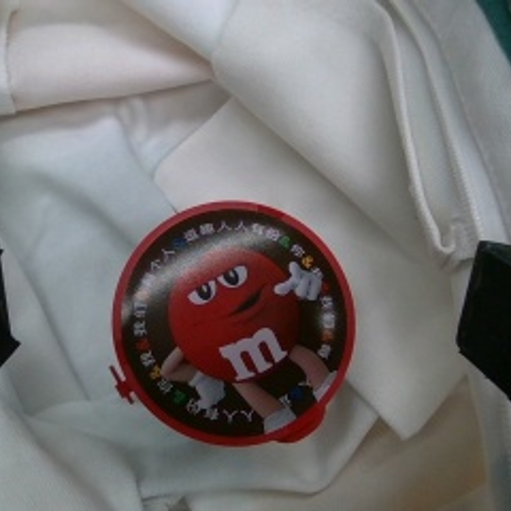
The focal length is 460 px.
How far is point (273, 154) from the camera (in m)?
0.203
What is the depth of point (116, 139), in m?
0.207
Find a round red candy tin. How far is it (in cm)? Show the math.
Pixel: (235, 318)
Endpoints: (230, 444), (238, 203)
Size in pixels = √((238 - 230)² + (444 - 203)²) = 241 px
Actual size ≈ 6.3 cm
Distance from the camera = focal length × actual size / size in pixels = 460 × 6.3 / 241 = 12.0 cm
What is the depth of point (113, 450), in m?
0.156
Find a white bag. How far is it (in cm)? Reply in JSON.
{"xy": [35, 122], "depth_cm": 20.8}
